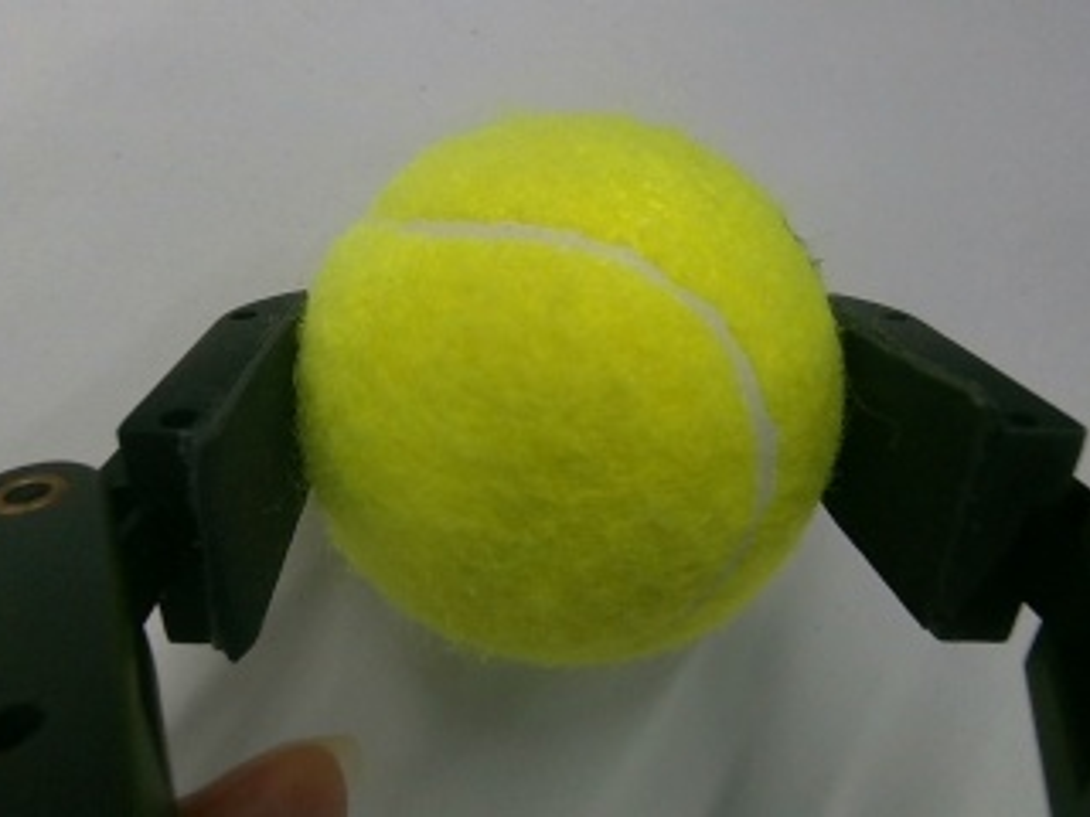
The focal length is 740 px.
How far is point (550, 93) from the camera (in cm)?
15.5
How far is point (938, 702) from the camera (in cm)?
12.5
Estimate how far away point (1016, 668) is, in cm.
13.0
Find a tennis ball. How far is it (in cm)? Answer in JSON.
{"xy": [567, 372], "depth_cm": 7.6}
